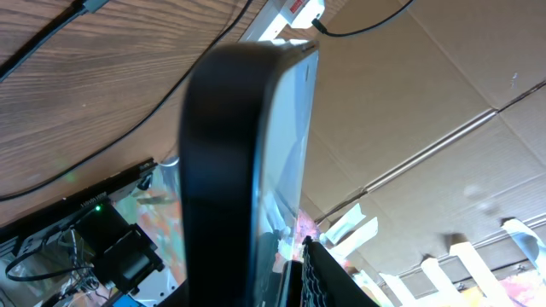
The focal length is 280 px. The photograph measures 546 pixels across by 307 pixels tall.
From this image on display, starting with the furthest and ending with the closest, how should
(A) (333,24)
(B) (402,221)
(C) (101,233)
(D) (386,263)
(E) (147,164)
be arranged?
(D) (386,263) > (B) (402,221) > (A) (333,24) > (E) (147,164) > (C) (101,233)

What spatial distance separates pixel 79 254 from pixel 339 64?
0.713 m

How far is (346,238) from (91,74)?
87.2 cm

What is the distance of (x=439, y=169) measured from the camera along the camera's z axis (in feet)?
2.438

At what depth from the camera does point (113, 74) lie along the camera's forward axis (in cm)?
26.8

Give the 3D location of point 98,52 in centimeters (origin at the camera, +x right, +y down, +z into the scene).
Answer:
(-14.7, -8.5, 23.0)

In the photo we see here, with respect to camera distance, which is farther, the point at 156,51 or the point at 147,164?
the point at 147,164

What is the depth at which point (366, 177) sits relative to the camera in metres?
0.831

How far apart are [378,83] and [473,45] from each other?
21.6cm

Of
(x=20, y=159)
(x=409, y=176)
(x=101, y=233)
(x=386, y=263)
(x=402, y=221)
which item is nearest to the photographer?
(x=20, y=159)

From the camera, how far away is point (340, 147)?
0.829 m

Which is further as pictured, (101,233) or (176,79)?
(101,233)

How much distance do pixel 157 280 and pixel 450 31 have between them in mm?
786

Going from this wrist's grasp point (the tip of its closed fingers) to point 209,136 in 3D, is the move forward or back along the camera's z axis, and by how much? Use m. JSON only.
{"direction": "back", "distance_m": 0.054}

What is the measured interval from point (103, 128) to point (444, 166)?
30.69 inches

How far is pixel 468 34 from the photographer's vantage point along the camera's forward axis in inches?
24.50

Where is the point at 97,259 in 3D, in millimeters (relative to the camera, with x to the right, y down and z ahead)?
(-263, 158, 409)

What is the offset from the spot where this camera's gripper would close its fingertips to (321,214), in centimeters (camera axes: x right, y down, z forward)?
(16.0, 17.1, 84.0)

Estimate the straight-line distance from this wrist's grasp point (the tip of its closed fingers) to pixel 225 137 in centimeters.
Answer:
6.5

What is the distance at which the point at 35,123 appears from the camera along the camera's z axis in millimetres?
245

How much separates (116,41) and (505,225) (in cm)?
94.3

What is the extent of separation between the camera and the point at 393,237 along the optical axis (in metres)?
0.865

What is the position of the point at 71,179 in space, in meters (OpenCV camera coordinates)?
(-0.281, 0.036, 0.381)

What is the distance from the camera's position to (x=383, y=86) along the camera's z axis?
2.386 feet

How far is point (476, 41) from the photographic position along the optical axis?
0.622 meters

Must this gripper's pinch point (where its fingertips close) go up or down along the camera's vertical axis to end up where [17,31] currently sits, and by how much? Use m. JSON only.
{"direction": "up", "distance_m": 0.109}

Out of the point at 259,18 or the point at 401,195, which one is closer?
the point at 259,18
